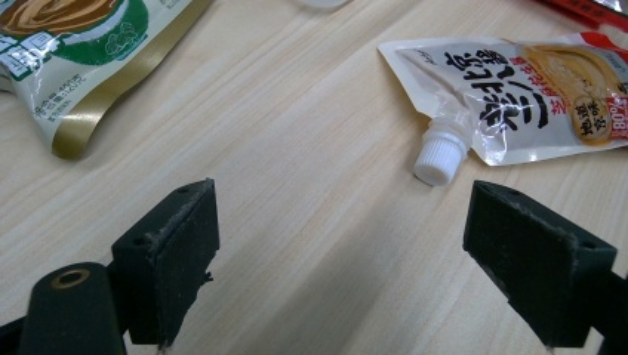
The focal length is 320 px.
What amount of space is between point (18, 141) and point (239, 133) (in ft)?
0.28

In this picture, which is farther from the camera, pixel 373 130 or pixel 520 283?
pixel 373 130

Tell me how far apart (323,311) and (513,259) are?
68mm

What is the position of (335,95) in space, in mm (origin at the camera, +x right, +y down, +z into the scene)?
(11, -43, 166)

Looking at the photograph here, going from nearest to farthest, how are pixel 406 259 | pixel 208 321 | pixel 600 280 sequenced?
pixel 600 280 → pixel 208 321 → pixel 406 259

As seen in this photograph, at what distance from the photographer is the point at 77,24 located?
0.443ft

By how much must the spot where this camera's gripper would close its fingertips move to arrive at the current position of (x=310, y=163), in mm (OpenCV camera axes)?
(-11, -14, 32)

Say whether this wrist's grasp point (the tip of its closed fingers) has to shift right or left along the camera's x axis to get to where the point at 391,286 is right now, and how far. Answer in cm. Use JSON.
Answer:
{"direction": "right", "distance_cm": 2.1}

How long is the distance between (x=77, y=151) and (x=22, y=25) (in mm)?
56

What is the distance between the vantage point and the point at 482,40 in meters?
0.20

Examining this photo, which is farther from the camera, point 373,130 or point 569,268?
point 373,130

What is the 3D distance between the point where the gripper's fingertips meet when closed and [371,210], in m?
0.03

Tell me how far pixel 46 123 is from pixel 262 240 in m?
0.09

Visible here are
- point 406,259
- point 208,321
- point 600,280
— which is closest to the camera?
point 600,280

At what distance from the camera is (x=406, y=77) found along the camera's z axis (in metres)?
0.17

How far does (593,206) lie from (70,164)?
242mm

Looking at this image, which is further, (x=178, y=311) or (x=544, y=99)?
(x=544, y=99)

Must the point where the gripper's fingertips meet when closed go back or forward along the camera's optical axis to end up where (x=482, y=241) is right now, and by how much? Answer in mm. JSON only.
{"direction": "back", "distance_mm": 26}

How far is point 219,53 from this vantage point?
16.6cm

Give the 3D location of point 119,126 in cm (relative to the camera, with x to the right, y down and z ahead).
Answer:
(-8.5, -2.2, 13.8)

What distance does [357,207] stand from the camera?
14.0cm

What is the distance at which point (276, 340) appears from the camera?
11.3 centimetres

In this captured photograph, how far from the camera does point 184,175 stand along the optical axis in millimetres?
134

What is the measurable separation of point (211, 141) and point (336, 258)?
0.245ft

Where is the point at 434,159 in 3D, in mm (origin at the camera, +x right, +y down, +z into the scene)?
(52, -8, 138)

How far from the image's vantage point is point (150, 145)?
137 mm

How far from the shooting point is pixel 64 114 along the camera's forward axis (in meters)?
0.12
